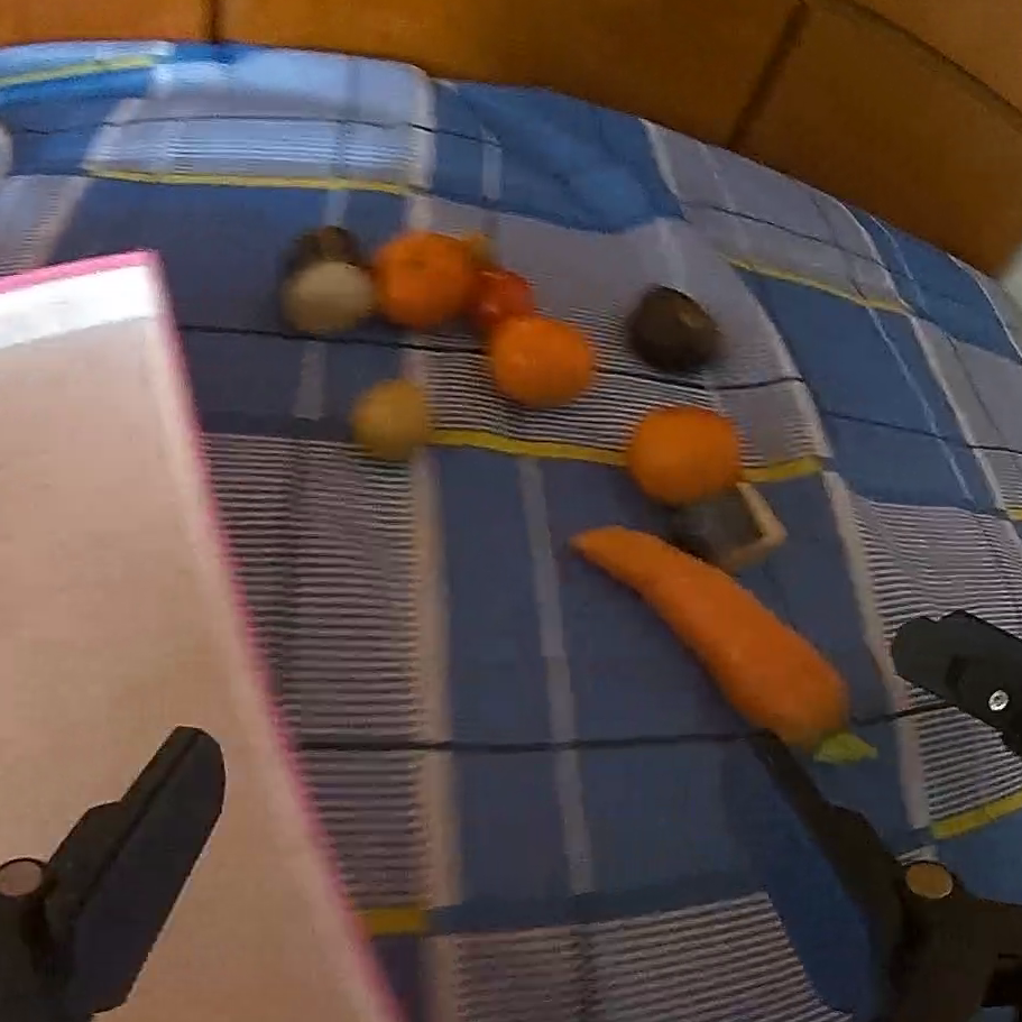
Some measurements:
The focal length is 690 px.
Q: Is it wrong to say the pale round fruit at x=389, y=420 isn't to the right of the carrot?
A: No
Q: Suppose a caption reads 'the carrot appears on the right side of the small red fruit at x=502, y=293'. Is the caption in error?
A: No
